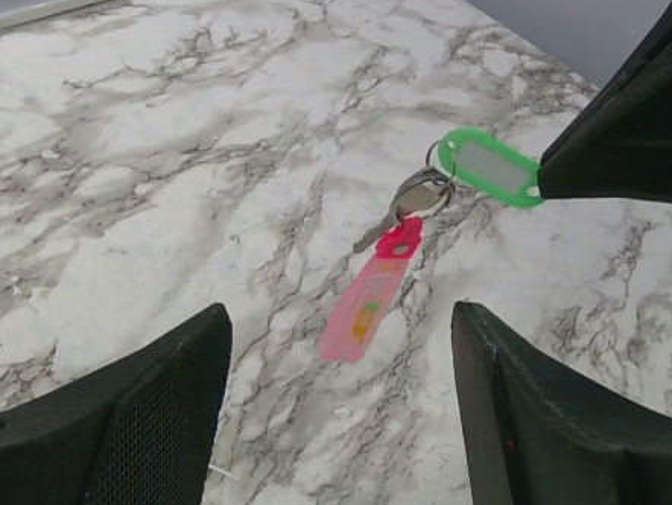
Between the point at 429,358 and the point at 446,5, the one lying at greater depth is the point at 446,5.
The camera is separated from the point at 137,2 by 58.3 cm.
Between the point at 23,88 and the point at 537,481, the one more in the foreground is the point at 537,481.
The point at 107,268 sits 39.5 cm from the camera.
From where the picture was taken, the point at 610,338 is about 43.5 cm away.
